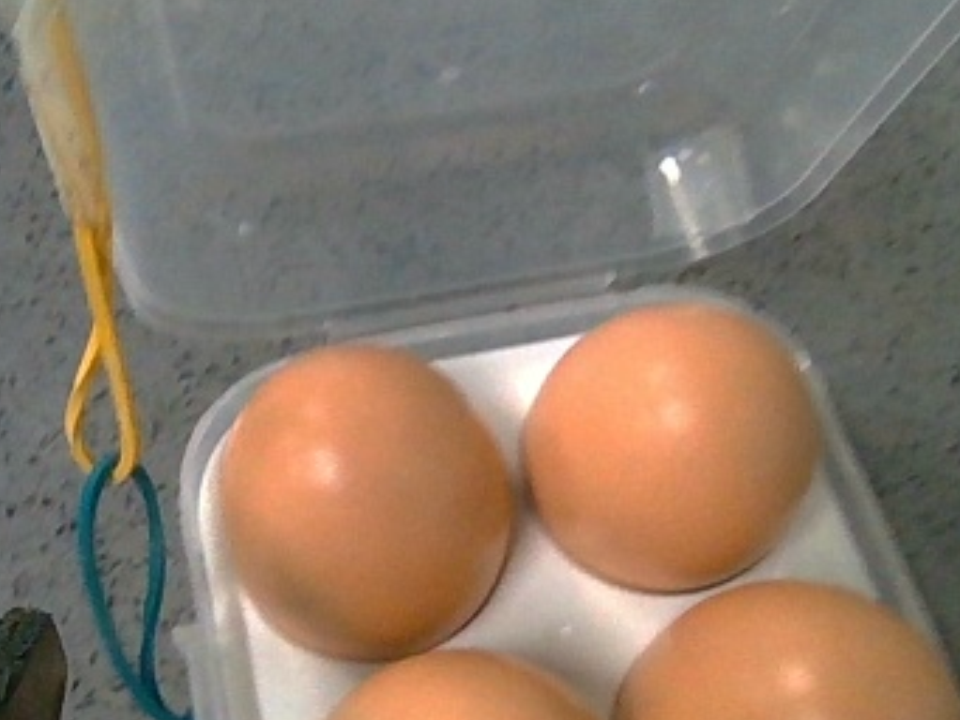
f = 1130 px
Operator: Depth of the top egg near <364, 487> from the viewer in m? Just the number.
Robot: 0.140
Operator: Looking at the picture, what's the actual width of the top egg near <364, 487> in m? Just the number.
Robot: 0.040
